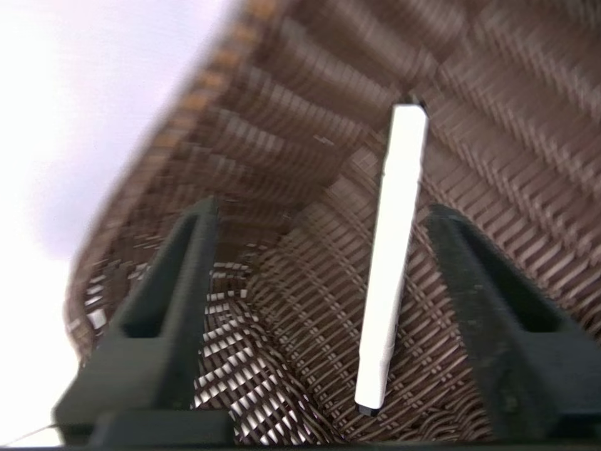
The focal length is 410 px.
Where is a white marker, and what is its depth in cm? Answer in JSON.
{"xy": [410, 121], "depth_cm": 20.1}
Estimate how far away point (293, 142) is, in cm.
19.7
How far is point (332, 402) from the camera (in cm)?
22.8
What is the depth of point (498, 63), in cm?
18.3
